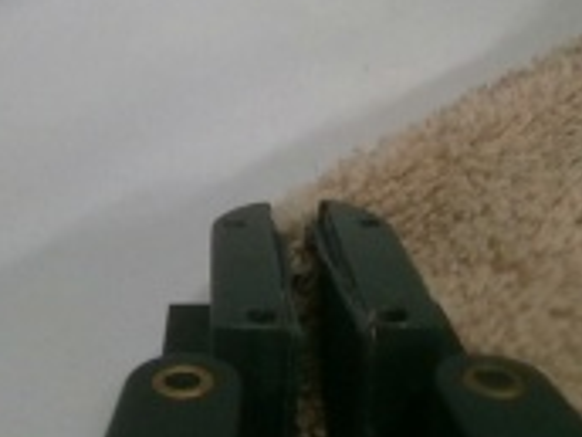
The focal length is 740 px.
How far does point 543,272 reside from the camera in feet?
0.38

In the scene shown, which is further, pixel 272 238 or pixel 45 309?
pixel 45 309

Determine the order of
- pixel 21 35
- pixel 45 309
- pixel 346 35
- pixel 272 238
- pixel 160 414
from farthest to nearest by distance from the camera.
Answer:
pixel 346 35
pixel 21 35
pixel 45 309
pixel 272 238
pixel 160 414

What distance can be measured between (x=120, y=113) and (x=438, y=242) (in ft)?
0.20

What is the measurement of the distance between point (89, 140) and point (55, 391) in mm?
45

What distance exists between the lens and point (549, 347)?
106mm

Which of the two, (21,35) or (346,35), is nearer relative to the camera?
(21,35)

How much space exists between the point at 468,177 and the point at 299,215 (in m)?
0.03

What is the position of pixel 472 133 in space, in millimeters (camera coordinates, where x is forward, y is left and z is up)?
(128, -30, 14)

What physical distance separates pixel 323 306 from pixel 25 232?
0.180 ft

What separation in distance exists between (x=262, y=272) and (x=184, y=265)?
0.04m

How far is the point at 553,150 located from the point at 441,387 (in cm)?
7.4

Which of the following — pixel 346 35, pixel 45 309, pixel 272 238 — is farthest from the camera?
pixel 346 35

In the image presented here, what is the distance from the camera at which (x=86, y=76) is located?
13.4 cm

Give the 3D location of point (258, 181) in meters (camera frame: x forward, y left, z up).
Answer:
(0.134, 0.006, 0.007)

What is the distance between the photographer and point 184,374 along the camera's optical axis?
0.229 feet

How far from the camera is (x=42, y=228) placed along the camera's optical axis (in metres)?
0.12

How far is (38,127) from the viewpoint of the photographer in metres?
0.13

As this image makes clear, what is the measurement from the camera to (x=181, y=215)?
127 mm

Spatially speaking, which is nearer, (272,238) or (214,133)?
(272,238)

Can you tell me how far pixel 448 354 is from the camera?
2.95 inches

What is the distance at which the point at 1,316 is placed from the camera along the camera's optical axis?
0.11m

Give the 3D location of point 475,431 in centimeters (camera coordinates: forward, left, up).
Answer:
(6.4, -1.6, -1.8)
